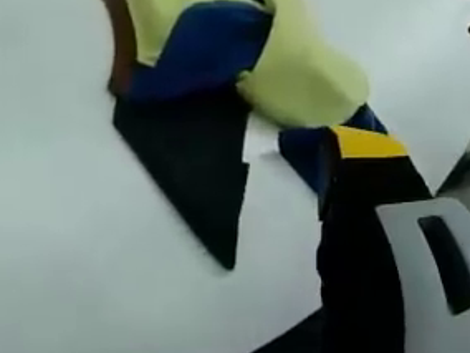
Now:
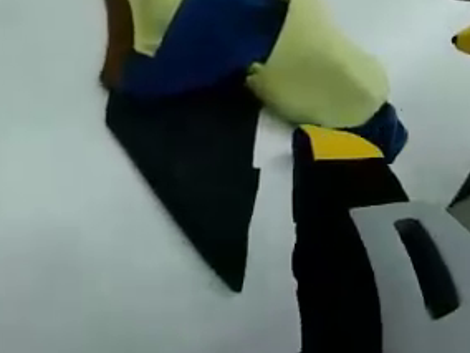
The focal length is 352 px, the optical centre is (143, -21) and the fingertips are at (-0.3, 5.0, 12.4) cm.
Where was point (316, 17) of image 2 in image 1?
[300, 29]
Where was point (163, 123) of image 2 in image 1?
[164, 124]
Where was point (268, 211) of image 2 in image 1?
[258, 201]
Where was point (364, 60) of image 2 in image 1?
[345, 66]
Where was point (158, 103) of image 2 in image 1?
[159, 107]
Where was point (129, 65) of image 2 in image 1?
[134, 74]
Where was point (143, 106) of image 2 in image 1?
[146, 110]
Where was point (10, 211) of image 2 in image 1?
[14, 208]
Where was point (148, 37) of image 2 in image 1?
[149, 49]
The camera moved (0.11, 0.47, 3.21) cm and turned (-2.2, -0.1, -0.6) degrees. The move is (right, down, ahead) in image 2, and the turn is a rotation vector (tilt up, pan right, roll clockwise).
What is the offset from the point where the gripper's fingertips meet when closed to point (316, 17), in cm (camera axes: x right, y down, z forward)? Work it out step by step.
Match in image 1: (300, 29)
Lens distortion: too large to triangulate
Estimated depth ~ 23.3 cm
Right of the camera ~ 12.6 cm
Down from the camera ~ 2.8 cm
Offset = (right, down, depth) - fingertips = (12.6, 2.8, 23.3) - (-0.3, 5.0, 12.4) = (12.9, -2.2, 10.9) cm
Between the fingers? no
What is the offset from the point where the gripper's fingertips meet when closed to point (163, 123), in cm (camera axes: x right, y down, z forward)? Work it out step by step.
Match in image 1: (164, 124)
Lens distortion: too large to triangulate
Estimated depth ~ 20.7 cm
Right of the camera ~ 1.2 cm
Down from the camera ~ 9.0 cm
Offset = (right, down, depth) - fingertips = (1.2, 9.0, 20.7) - (-0.3, 5.0, 12.4) = (1.5, 4.0, 8.3) cm
Between the fingers? no
